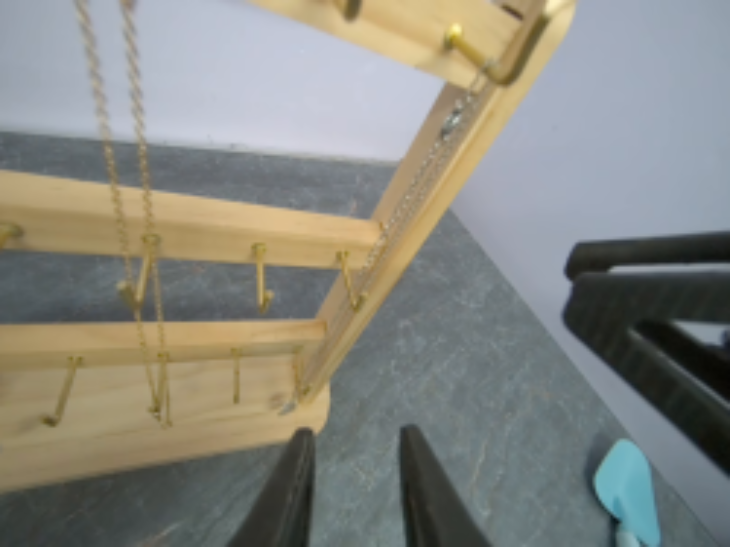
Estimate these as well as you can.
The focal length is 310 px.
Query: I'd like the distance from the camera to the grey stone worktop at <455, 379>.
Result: 360 millimeters
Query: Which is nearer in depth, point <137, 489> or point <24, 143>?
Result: point <137, 489>
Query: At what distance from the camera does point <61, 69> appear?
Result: 342 millimeters
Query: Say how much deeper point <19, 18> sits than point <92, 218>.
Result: 199 millimeters
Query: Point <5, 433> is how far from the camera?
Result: 178 millimeters
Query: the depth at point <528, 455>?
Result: 337 millimeters
